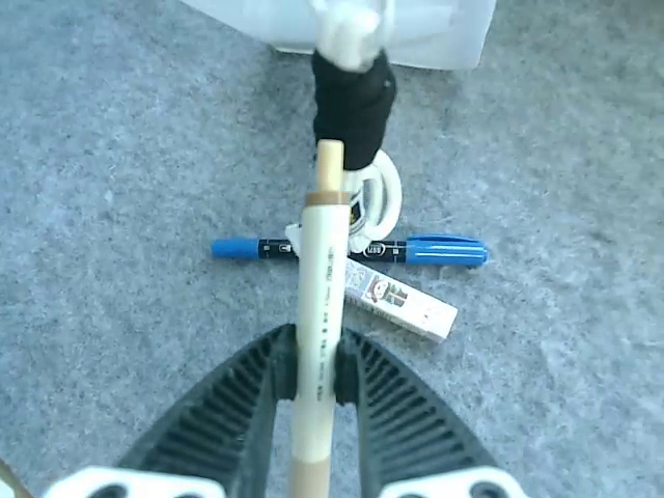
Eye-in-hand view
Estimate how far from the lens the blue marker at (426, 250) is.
The blue marker at (426, 250) sits about 23.8 cm away.
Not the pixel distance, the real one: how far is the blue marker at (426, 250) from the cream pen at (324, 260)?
Somewhere around 13.3 cm.
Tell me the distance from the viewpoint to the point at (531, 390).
It's roughly 22.0 cm from the lens.
